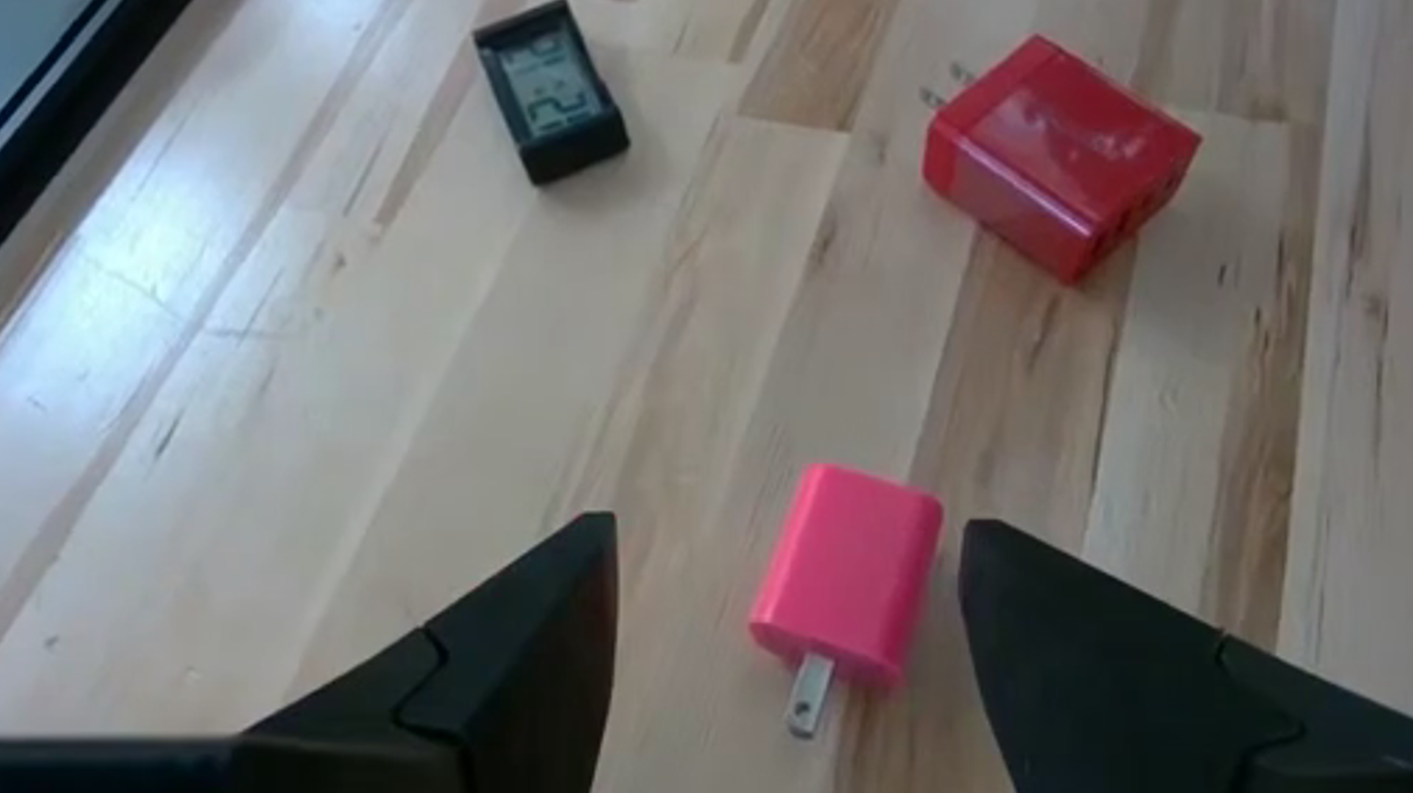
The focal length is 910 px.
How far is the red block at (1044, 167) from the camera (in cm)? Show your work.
True size ≈ 5.1 cm
Edges: (998, 235), (1106, 79)
Apparent size = √((1106 - 998)² + (235 - 79)²) = 190 px
Depth = focal length × true size / apparent size = 910 × 5.1 / 190 = 24.4 cm
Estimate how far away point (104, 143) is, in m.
0.333
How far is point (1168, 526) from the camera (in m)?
0.217
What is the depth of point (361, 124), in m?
0.318
